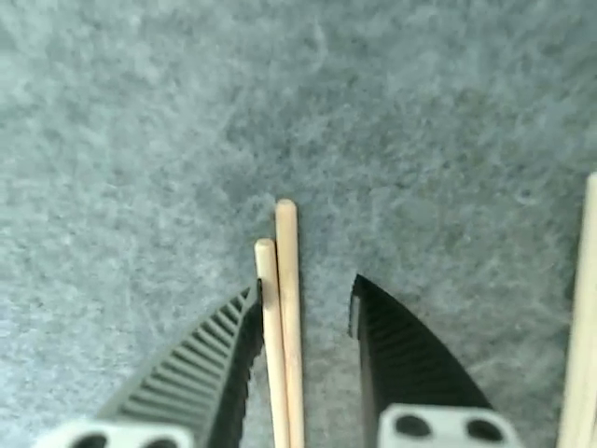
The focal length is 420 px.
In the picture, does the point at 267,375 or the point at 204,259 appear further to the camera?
the point at 267,375

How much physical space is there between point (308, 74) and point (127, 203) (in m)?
0.058

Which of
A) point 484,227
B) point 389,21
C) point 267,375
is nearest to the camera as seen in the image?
point 389,21

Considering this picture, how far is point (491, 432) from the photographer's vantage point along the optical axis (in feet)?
0.243

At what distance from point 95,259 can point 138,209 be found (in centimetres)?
2.2

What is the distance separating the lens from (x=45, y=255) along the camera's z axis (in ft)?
0.393

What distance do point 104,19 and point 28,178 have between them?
4.6 centimetres

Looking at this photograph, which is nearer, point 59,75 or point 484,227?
point 59,75

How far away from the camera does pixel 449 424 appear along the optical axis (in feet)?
0.245

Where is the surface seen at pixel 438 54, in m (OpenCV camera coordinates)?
(0.033, -0.039, 0.097)

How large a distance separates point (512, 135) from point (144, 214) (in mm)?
98

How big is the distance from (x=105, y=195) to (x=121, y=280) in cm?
2.8

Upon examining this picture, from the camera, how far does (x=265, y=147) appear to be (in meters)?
0.106

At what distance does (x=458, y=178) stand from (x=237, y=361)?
7.3 cm

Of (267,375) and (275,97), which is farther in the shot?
(267,375)

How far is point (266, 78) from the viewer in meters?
0.098

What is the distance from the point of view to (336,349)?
0.458 ft

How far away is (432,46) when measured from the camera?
0.096 m

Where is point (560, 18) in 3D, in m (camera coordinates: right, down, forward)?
(0.059, -0.046, 0.094)

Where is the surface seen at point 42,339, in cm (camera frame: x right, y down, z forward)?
(-8.1, 3.6, 13.5)

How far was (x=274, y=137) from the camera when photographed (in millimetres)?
105

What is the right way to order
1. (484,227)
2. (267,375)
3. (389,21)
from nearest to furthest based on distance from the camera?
1. (389,21)
2. (484,227)
3. (267,375)

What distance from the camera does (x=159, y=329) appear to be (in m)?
0.134
